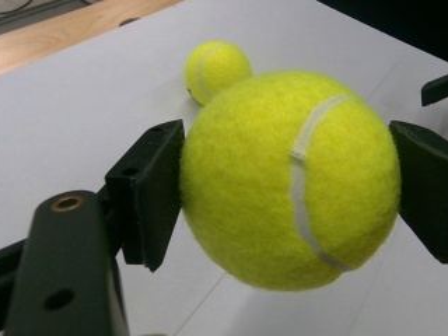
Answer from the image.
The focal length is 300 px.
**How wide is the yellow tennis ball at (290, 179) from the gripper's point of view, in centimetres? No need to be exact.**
7 centimetres

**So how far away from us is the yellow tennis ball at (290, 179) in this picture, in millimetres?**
77 millimetres

